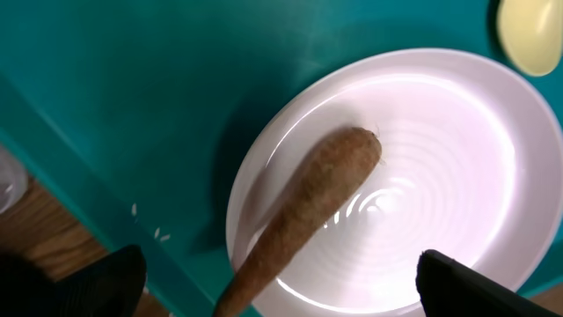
If you counted objects on each side of the photo's vertical midline, which side's count, left or right, would leave out the teal tray @ (147, 83)?
A: left B: right
-> B
If a hand at the photo's centre reaches for the pale pink-white plate @ (458, 196), does it go right or left?
A: right B: left
-> A
